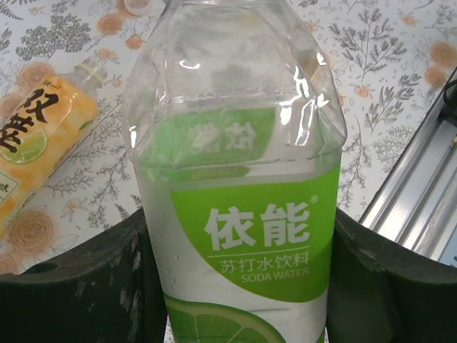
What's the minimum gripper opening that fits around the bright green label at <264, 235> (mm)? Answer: About 36 mm.
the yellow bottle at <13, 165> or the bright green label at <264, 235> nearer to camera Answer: The bright green label.
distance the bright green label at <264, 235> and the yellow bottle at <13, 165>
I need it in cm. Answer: About 30.4 cm.
